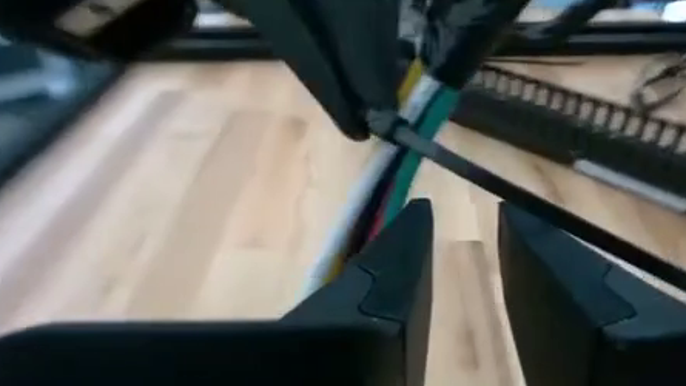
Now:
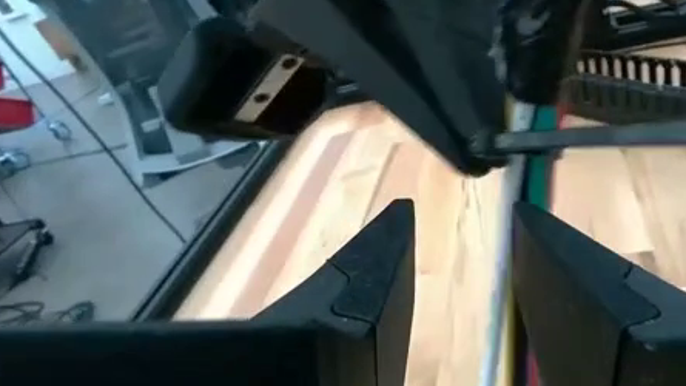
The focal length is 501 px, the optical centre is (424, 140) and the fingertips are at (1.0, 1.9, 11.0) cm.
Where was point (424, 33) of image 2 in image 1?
out of view
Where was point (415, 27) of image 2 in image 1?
out of view
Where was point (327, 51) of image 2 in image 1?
out of view
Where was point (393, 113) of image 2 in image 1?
[285, 62]
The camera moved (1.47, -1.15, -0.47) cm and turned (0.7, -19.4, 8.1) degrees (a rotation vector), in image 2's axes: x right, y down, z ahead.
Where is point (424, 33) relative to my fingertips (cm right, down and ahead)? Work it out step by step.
Match in image 1: out of view, so can't triangulate
Depth ≈ 12.6 cm
Right of the camera = (x - centre x) · depth / focal length = (424 - 424) · 12.6 / 501 = 0.0 cm
Down from the camera = (y - centre y) · depth / focal length = (33 - 140) · 12.6 / 501 = -2.7 cm
Offset = (right, down, depth) - fingertips = (0.0, -2.7, 12.6) - (1.0, 1.9, 11.0) = (-1.0, -4.6, 1.6) cm
Between the fingers? no
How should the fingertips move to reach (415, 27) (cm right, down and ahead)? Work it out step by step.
Match in image 1: out of view, so can't triangulate
Depth ≈ 12.7 cm
Right of the camera = (x - centre x) · depth / focal length = (415 - 424) · 12.7 / 501 = -0.2 cm
Down from the camera = (y - centre y) · depth / focal length = (27 - 140) · 12.7 / 501 = -2.9 cm
Offset = (right, down, depth) - fingertips = (-0.2, -2.9, 12.7) - (1.0, 1.9, 11.0) = (-1.2, -4.8, 1.7) cm
Between the fingers? no
